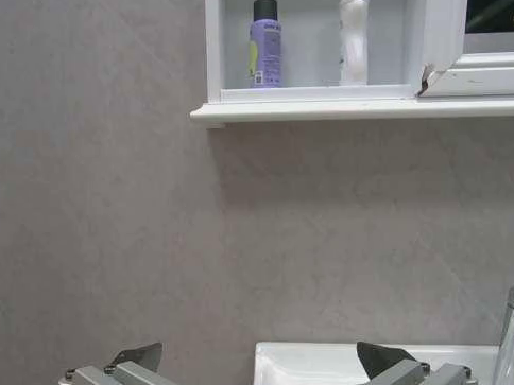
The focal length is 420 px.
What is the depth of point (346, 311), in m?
0.718
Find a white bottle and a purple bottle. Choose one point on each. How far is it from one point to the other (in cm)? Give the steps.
White bottle: at (354, 69), depth ≈ 56.7 cm
Purple bottle: at (266, 29), depth ≈ 56.4 cm
Offset in the image plane ≈ 13.2 cm
Depth offset = 56.7 - 56.4 = 0.3 cm
Total distance = √(offset in the image plane² + depth offset²) = √(13.2² + 0.3²) = 13.2 cm
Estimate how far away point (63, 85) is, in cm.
68.1
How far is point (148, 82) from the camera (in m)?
0.667
